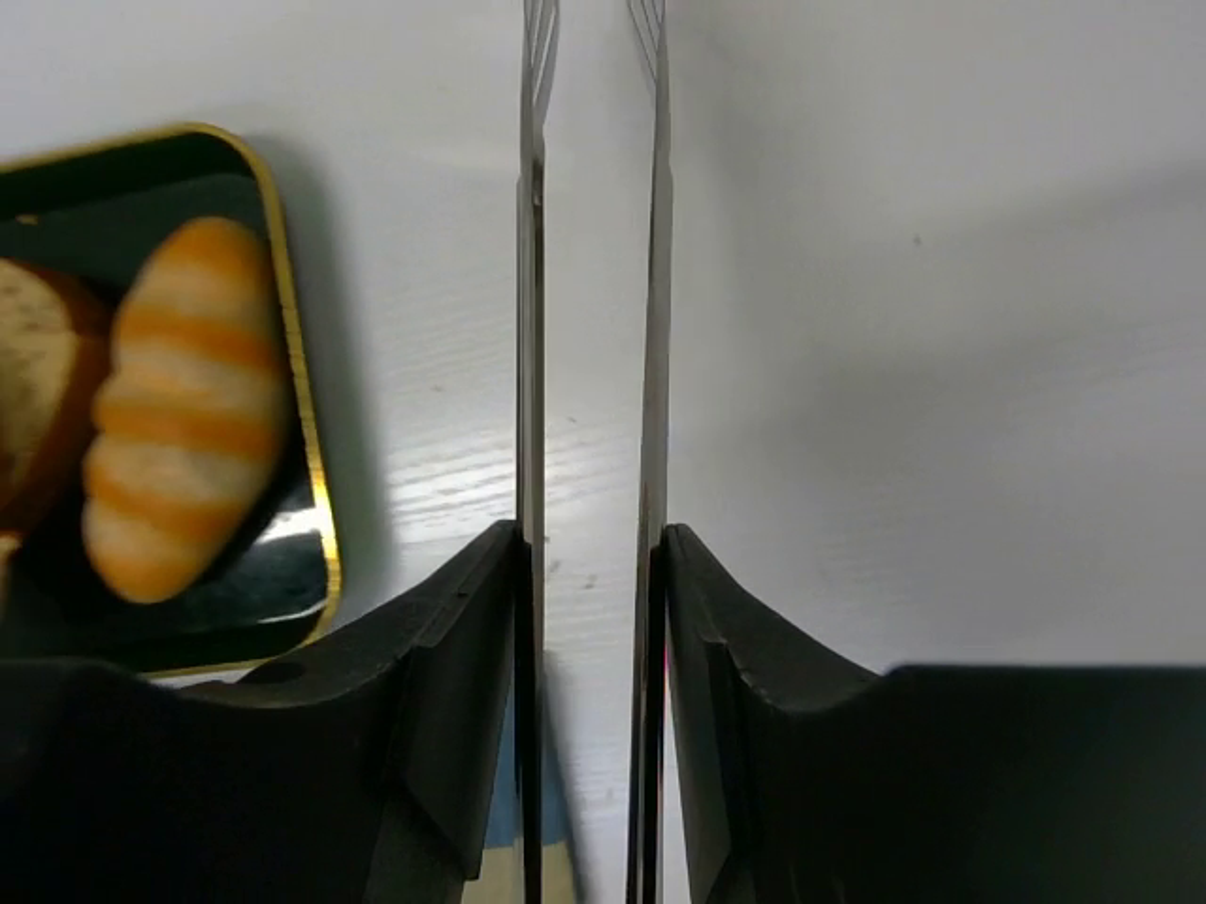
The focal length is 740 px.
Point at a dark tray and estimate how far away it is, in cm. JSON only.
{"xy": [85, 211], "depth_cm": 26.5}
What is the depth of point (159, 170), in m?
0.254
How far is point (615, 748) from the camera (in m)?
0.257
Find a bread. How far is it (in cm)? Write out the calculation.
Position in the image: (191, 413)
Opposite edges: (145, 601), (239, 225)
Apparent size = sqrt((239 - 145)^2 + (601 - 225)^2) = 388 px
Physical size ≈ 13.0 cm
Distance = focal length * physical size / apparent size = 740 * 13.0 / 388 = 24.8 cm
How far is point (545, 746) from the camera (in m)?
0.253
